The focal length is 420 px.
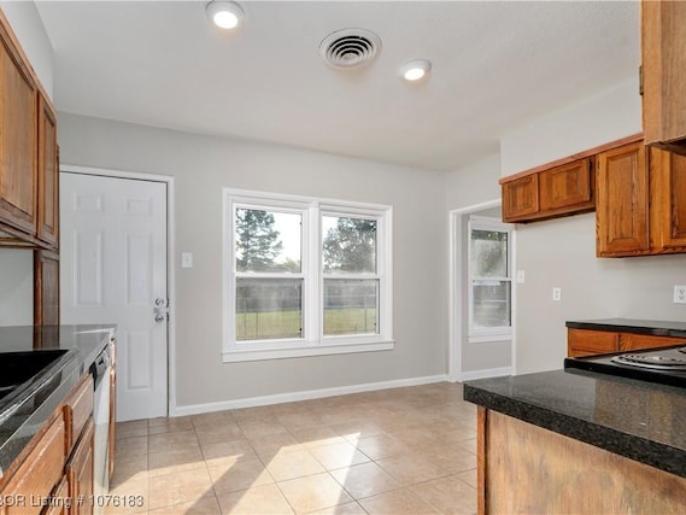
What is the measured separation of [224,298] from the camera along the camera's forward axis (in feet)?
12.6

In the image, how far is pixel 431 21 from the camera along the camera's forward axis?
7.22 ft

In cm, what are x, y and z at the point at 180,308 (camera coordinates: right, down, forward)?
(-143, 44, 367)

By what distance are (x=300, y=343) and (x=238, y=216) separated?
1.40m

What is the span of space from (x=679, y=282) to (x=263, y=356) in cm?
328

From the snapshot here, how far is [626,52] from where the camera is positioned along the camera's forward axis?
2.49m

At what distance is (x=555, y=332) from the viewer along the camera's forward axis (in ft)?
11.3

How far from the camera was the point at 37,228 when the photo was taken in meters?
2.00

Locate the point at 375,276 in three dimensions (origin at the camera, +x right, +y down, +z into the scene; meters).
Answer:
(0.37, 0.22, 4.73)

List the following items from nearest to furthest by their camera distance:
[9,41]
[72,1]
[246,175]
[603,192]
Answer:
[9,41] < [72,1] < [603,192] < [246,175]

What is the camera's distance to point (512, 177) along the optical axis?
375 cm

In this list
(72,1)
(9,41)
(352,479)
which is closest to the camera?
(9,41)

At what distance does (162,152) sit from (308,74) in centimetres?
168

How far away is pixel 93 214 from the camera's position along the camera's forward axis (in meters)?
3.42

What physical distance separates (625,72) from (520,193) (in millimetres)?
1168

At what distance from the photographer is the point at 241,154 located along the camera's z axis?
397 centimetres

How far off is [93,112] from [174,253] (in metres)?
1.28

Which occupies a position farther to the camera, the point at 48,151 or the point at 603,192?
the point at 603,192

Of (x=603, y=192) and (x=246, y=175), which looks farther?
(x=246, y=175)

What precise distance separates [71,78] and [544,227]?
147 inches

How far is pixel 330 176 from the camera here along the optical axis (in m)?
4.40

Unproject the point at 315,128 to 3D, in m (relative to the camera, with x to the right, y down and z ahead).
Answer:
(-0.24, -1.13, 3.66)

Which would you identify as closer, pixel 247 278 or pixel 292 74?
pixel 292 74
